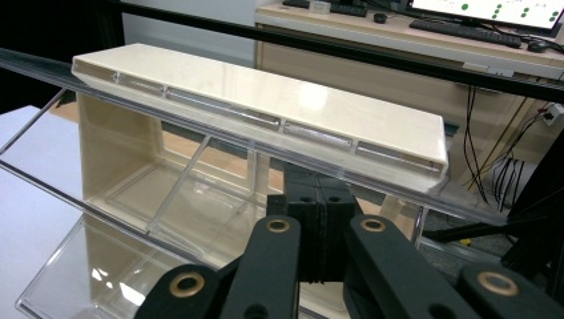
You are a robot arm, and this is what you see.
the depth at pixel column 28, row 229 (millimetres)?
approx. 387 mm
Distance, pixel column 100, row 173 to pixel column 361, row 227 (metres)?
approx. 0.272 m
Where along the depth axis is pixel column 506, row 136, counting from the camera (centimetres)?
approx. 122.1 cm
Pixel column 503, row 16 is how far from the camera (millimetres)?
approx. 1252 mm
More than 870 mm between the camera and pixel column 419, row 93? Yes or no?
yes
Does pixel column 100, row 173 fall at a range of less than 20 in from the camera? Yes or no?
yes
